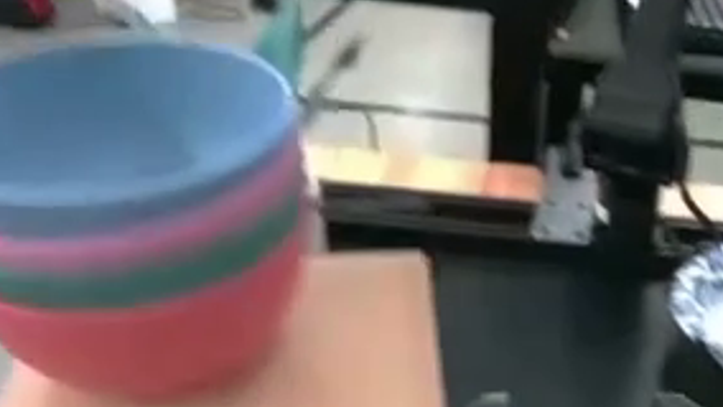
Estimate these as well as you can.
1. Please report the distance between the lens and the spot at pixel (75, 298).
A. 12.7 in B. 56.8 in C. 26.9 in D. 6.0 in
A
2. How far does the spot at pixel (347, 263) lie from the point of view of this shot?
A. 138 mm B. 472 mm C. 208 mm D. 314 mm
B
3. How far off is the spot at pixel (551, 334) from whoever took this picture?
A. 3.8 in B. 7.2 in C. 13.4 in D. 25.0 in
D
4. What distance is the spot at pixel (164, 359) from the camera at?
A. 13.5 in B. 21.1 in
A
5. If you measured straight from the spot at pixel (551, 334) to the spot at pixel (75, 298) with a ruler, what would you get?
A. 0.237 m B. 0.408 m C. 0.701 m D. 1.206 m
B
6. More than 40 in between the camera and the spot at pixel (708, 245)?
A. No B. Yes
A
